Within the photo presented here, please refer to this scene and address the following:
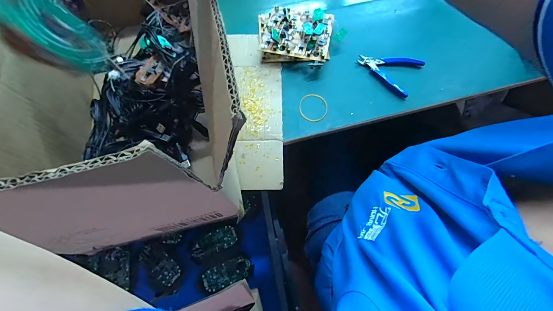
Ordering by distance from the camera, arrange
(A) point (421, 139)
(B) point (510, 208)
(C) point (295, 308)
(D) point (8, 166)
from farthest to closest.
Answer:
(A) point (421, 139), (C) point (295, 308), (D) point (8, 166), (B) point (510, 208)

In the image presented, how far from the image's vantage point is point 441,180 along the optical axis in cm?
20.3

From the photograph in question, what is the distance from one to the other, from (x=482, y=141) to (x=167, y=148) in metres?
0.400

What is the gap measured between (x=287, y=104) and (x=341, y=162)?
1.457ft

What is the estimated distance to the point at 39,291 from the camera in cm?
6.3

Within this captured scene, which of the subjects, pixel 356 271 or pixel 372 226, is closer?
pixel 356 271

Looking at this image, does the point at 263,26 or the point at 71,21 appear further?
the point at 263,26

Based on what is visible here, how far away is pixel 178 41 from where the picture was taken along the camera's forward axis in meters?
0.503

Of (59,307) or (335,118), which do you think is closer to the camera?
(59,307)

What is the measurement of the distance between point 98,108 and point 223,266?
0.397m

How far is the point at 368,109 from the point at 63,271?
494 mm

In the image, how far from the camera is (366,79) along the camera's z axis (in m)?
0.514

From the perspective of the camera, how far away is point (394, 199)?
0.208 metres

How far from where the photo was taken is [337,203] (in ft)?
1.950

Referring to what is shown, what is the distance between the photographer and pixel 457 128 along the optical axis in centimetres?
80.2

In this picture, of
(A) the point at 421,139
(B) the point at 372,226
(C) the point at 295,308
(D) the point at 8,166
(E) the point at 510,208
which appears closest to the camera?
(E) the point at 510,208

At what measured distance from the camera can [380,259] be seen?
0.518 feet

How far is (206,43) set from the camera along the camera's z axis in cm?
50.9

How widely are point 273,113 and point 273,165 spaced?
0.339 ft

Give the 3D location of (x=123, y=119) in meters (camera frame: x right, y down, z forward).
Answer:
(-0.260, -0.061, 0.428)

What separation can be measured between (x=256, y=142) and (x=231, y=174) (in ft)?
0.243

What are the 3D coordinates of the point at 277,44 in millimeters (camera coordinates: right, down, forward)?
(3, -222, 506)

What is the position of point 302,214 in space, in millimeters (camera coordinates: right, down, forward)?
(84, 193, 831)
